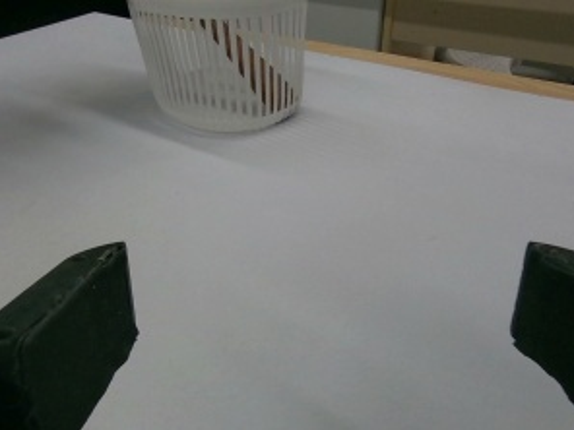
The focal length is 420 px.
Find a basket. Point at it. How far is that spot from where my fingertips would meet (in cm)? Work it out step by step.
Where the fingertips would meet: at (317, 264), depth ≈ 11.2 cm
Basket: at (223, 45), depth ≈ 27.3 cm
Forward = object depth - fingertip depth = 27.3 - 11.2 = 16.1 cm
Right of the fingertips ≈ -4.8 cm
Down from the fingertips ≈ -13.1 cm
Distance = √(forward² + right² + down²) = √(16.1² + (-4.8)² + (-13.1)²) = 21.3 cm
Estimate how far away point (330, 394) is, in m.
0.16
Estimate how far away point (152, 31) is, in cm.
28.8
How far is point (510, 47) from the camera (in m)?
1.25
